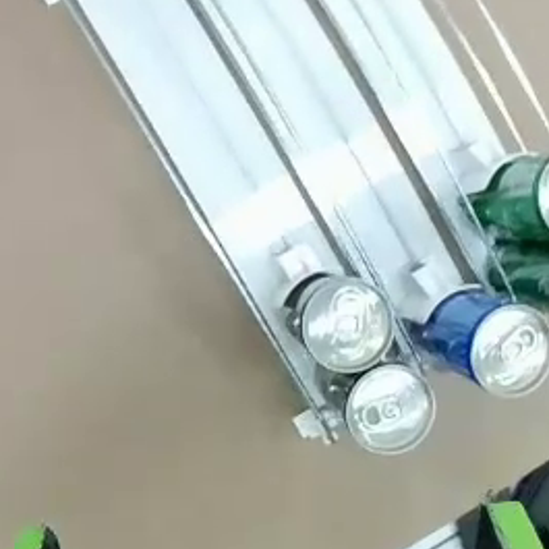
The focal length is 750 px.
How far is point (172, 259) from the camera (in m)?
0.518
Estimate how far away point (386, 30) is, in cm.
49.4
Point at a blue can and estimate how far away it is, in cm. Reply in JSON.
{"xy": [483, 334], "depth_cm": 39.2}
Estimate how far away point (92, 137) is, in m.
0.502
